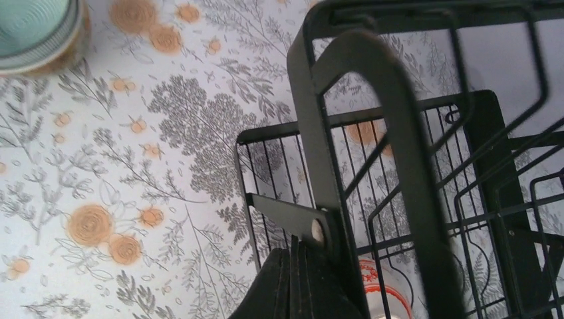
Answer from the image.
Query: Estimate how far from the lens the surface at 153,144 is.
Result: Around 29 cm.
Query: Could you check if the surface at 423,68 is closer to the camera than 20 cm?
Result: No.
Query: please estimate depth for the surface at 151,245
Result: Around 28 cm.
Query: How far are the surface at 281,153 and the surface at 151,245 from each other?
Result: Around 16 cm.
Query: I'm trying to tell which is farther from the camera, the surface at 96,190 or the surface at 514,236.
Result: The surface at 514,236.
